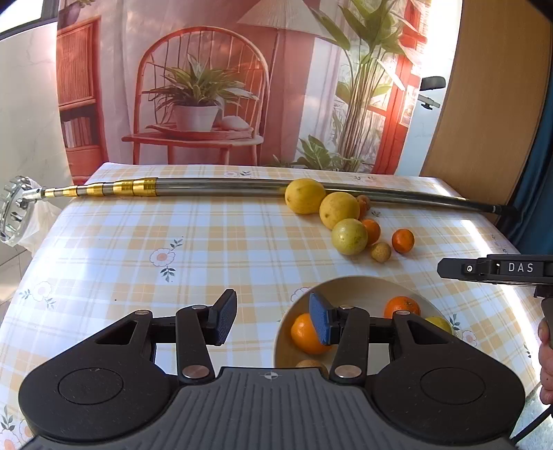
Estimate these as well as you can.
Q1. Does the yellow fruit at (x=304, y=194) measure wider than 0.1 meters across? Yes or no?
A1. no

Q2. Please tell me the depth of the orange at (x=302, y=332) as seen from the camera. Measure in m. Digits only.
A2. 0.201

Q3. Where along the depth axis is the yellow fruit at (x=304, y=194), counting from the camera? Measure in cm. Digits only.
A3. 36.3

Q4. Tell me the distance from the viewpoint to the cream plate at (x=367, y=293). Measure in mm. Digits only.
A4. 263

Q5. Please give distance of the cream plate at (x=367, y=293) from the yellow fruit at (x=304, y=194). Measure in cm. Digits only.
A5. 16.6

